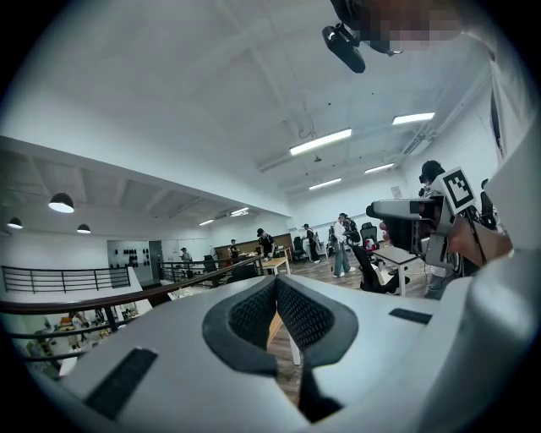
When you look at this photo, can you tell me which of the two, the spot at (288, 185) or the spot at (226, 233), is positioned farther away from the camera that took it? The spot at (226, 233)
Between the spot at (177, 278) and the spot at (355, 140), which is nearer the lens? The spot at (355, 140)
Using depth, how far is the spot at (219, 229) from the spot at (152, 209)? About 3.56 m
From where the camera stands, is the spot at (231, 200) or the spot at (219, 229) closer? The spot at (231, 200)
